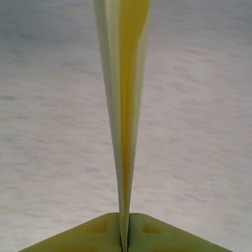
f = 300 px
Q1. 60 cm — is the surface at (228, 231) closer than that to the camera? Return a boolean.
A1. true

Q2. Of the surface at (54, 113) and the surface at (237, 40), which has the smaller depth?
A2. the surface at (54, 113)

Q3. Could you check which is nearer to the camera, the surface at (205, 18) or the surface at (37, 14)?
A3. the surface at (37, 14)

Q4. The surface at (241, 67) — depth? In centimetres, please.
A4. 29.2 cm

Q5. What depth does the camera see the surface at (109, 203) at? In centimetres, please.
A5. 26.1 cm

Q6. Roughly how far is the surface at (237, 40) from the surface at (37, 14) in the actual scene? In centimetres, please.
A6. 19.0 cm

